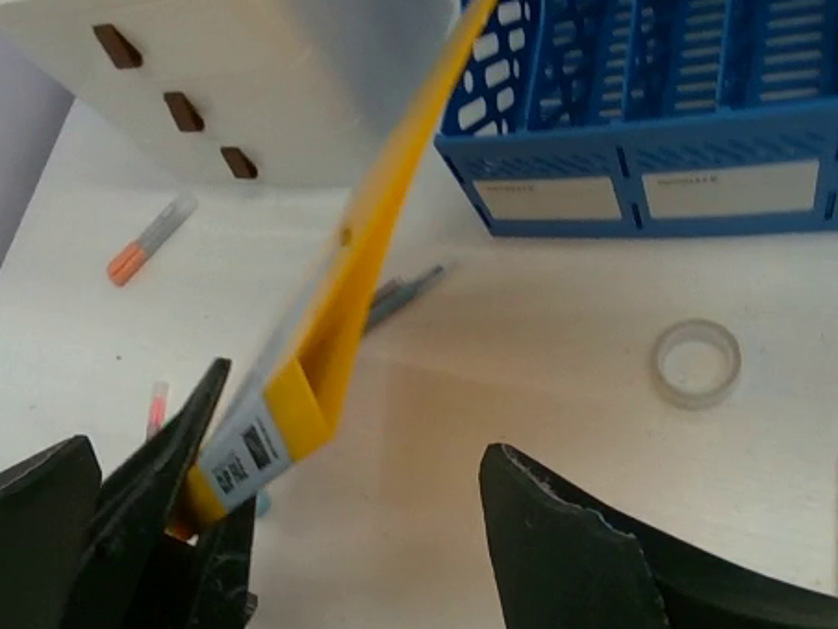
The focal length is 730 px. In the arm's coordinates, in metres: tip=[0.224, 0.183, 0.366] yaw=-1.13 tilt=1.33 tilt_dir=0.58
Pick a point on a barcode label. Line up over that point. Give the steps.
Barcode label: at (245, 453)
Where the gripper would land: (602, 610)
Offset right in the image ≈ -0.035 m
Offset up in the image ≈ 0.017 m
Image right, in the arm's axes = (cos(yaw), sin(yaw)) = (cos(-1.13), sin(-1.13)) = (0.427, -0.904)
Image up, in the arm's axes = (-sin(yaw), cos(yaw)) = (0.904, 0.427)
Move = offset right * image right + offset up * image up = -0.035 * (0.427, -0.904) + 0.017 * (0.904, 0.427) = (0.000, 0.039) m
New position = tip + move = (0.224, 0.183) + (0.000, 0.039) = (0.224, 0.222) m
Distance to move = sqrt(0.000^2 + 0.039^2) = 0.039 m
Lined up before the move (within 0.02 m)? 0.039 >= 0.02, so no
